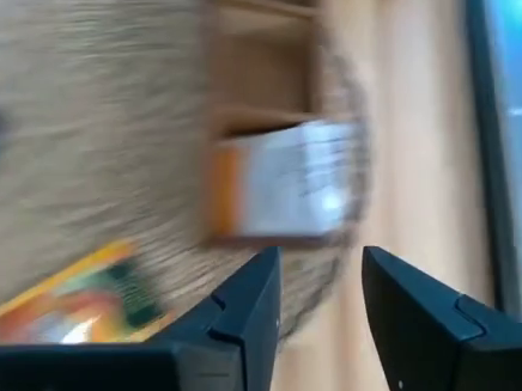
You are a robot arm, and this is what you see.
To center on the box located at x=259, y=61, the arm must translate left.
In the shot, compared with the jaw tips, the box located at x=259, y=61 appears higher.
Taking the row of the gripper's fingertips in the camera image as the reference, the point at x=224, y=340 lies below it.
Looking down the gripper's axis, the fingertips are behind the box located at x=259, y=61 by 198 millimetres.
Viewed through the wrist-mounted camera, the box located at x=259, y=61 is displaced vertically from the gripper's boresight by 47 millimetres up.
